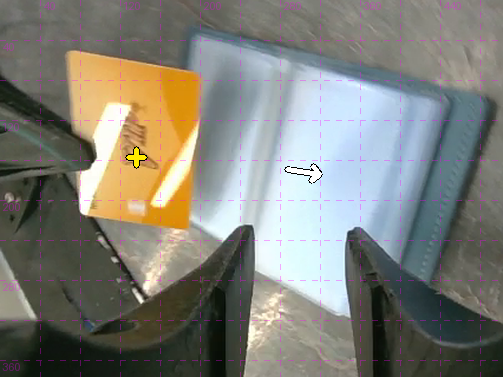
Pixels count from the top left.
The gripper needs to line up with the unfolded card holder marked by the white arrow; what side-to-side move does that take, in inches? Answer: 0.3 right
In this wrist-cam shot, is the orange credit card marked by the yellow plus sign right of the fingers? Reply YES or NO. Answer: NO
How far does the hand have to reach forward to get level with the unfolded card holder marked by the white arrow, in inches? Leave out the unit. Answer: 1.8
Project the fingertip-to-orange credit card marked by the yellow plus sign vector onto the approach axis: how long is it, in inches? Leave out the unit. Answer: 2.3
